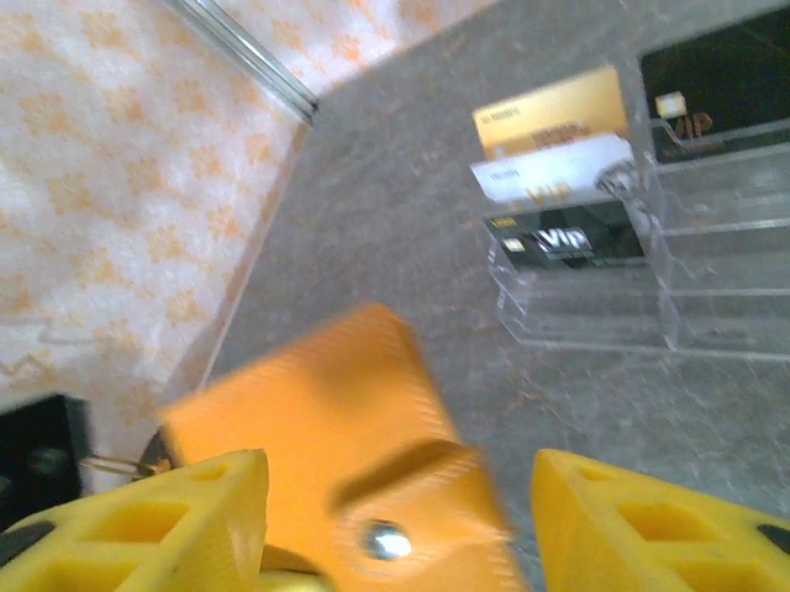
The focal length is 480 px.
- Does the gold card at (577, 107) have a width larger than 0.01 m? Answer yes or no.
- yes
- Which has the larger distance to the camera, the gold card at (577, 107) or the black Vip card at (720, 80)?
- the gold card
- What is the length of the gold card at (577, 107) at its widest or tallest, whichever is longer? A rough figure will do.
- 0.08 m
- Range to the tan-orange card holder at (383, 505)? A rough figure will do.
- 0.12 m
